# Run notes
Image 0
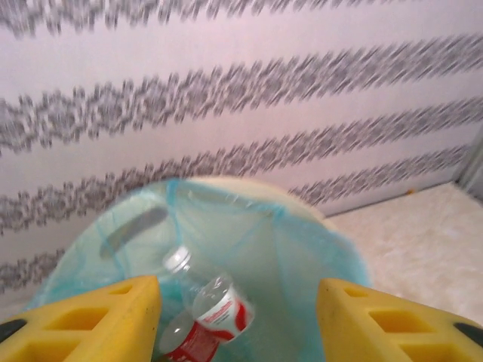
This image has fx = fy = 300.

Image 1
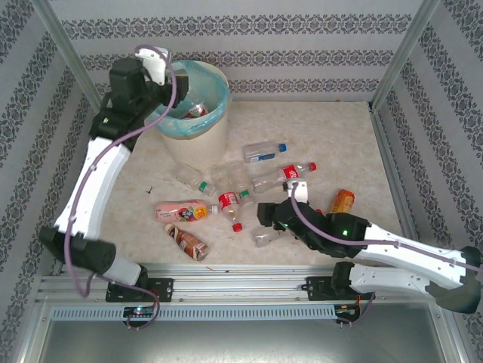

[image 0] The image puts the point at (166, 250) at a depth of 36 centimeters.
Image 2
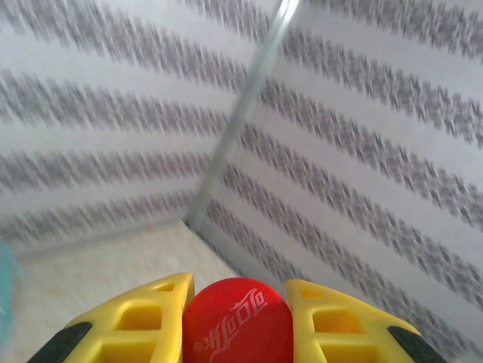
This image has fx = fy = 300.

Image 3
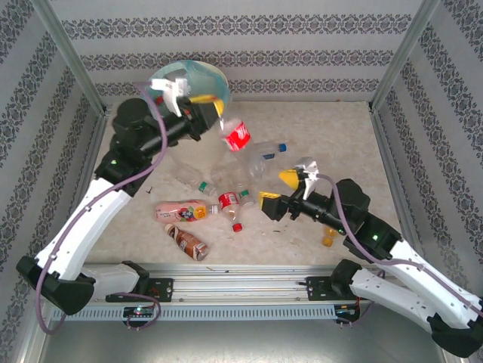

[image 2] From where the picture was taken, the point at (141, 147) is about 68 centimeters away.
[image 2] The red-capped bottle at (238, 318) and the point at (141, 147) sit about 66 centimeters from each other.
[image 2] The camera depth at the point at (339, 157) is 72 centimeters.
